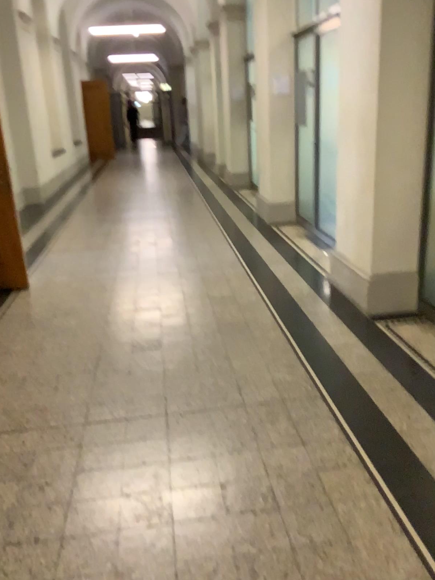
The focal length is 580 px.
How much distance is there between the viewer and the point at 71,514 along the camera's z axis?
2196mm

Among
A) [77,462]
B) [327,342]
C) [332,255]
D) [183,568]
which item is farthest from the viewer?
[332,255]

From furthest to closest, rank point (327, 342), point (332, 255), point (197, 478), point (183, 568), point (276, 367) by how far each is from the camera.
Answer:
point (332, 255)
point (327, 342)
point (276, 367)
point (197, 478)
point (183, 568)

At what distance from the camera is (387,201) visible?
384 cm

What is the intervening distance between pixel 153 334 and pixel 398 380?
165 cm

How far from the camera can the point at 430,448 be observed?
2.46 metres

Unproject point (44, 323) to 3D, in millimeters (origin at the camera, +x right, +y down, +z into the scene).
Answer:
(-1268, 249, 4253)

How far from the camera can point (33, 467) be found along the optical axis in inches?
98.7

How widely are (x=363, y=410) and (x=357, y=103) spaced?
85.4 inches

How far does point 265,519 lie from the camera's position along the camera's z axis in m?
2.11

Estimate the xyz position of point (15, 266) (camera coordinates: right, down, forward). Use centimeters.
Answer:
(-173, -20, 497)

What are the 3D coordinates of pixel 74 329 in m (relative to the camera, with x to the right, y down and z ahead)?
(-1.01, 0.28, 4.10)

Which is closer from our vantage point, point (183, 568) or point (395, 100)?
point (183, 568)

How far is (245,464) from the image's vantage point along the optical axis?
244cm

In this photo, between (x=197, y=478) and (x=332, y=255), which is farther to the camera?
(x=332, y=255)

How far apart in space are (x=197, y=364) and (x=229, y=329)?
1.90 ft

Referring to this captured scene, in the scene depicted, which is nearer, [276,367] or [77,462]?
[77,462]

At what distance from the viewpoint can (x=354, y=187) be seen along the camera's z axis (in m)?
4.12

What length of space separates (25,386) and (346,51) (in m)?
3.02

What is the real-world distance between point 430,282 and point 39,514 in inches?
116

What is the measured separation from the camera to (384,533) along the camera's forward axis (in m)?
2.01

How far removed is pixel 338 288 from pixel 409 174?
1149 mm

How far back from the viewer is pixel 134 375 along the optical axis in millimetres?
3334
